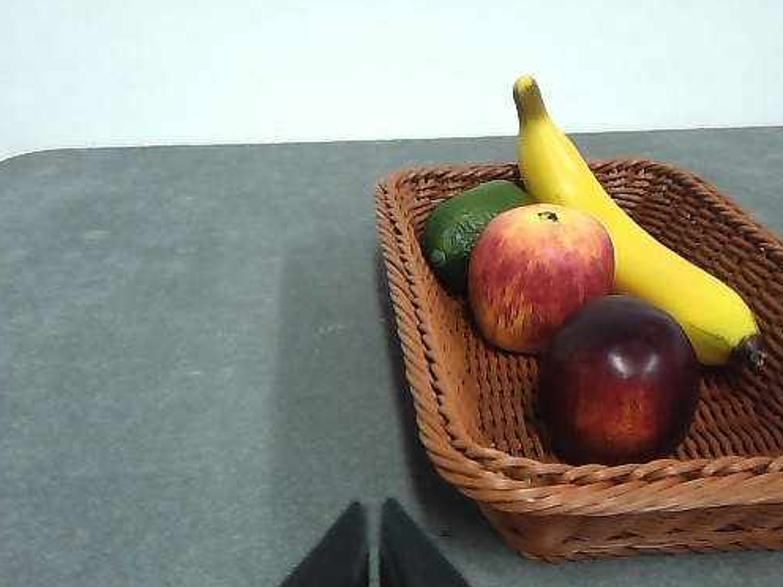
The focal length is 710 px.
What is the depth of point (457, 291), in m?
0.398
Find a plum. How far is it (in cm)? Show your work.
Pixel: (618, 377)
Edges: (539, 380), (700, 380)
Span in pixels = 700 − 539 = 161 px
Actual span ≈ 6.1 cm
Depth = focal length × actual span ÷ span in pixels = 710 × 6.1 ÷ 161 = 26.9 cm
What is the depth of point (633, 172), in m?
0.451
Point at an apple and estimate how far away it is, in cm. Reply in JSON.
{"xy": [542, 276], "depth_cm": 32.4}
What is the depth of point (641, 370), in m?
0.263
